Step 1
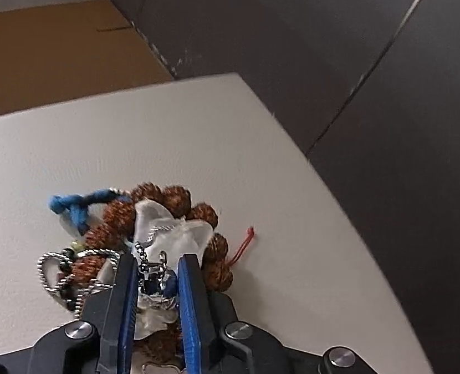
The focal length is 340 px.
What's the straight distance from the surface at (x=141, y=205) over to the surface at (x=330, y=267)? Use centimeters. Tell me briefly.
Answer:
About 15.0 centimetres apart.
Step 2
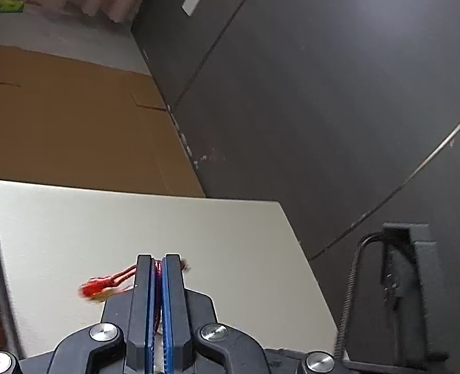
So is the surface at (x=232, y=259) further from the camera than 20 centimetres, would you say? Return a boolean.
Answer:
True
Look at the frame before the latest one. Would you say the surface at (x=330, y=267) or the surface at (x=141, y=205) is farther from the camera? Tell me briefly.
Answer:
the surface at (x=330, y=267)
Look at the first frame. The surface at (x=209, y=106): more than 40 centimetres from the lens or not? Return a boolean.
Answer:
False
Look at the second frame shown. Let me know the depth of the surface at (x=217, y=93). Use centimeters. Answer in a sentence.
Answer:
The camera is 105.5 centimetres from the surface at (x=217, y=93).
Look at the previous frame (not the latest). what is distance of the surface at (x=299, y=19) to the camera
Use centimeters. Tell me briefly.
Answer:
About 61.2 centimetres.
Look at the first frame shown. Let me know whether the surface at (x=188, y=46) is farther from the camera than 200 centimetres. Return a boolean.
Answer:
False
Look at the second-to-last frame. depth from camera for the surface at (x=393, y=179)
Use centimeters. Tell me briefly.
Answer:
57.6 centimetres from the camera.
